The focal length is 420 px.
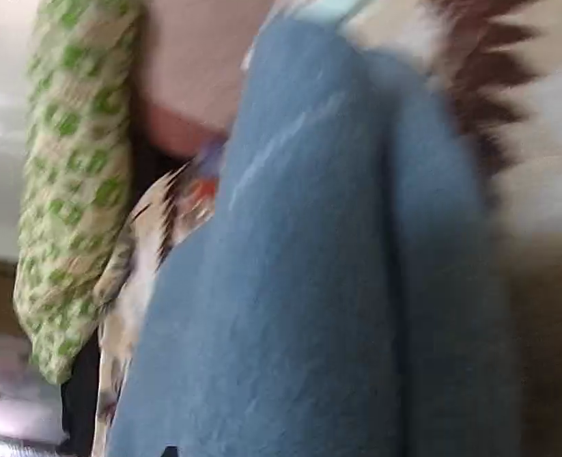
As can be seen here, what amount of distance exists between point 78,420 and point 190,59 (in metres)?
0.60

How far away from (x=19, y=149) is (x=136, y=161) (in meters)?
0.61

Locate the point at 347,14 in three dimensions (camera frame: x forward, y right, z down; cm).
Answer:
(26.7, 4.4, -15.5)

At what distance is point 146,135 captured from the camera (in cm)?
48.8

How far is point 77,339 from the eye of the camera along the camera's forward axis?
59.9 cm

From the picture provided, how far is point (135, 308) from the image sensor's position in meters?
0.50

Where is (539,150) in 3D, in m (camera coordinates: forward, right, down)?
(0.109, 0.076, -0.028)

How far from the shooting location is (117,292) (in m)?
0.58

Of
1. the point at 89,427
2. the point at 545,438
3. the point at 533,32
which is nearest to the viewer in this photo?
the point at 545,438

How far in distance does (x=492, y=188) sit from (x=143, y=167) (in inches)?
18.84

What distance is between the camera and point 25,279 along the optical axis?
21.90 inches

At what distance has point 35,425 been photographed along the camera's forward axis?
0.95 meters

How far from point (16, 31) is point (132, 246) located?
0.54m

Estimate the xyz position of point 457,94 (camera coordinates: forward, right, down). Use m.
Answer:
(0.149, 0.066, -0.056)

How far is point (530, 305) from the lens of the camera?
0.09 meters

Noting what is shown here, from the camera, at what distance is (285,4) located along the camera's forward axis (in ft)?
1.02

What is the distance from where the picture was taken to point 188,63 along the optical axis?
396 mm

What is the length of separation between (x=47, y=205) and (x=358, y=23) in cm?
40.4

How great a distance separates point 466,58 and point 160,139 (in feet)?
1.31

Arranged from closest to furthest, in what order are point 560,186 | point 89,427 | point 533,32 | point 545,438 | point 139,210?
1. point 545,438
2. point 560,186
3. point 533,32
4. point 139,210
5. point 89,427

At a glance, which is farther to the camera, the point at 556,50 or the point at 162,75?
the point at 162,75

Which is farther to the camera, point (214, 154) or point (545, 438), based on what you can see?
point (214, 154)
